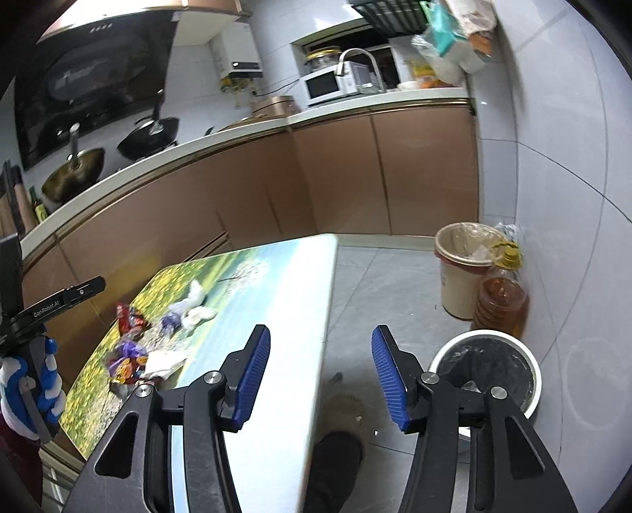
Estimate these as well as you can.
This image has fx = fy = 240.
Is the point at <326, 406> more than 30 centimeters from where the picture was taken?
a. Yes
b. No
a
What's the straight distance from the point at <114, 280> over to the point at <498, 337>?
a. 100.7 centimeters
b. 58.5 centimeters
a
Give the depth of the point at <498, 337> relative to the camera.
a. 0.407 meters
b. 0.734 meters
a
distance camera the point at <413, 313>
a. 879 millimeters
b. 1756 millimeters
a
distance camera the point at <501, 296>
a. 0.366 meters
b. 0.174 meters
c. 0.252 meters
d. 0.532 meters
d
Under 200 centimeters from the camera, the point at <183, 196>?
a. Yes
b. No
a
